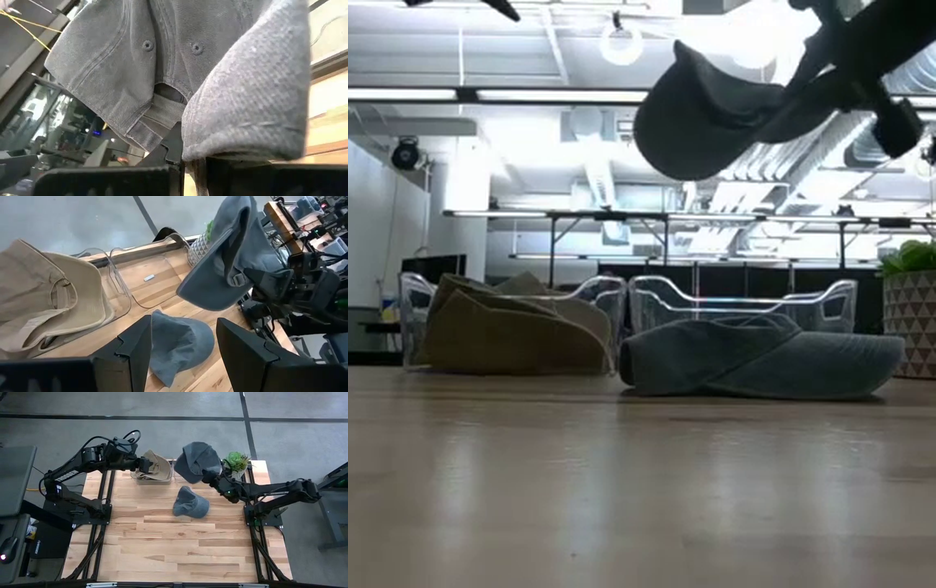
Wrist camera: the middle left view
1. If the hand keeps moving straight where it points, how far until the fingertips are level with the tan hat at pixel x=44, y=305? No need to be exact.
It's 23 centimeters.
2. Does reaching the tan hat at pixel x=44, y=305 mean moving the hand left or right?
Left, that's it.
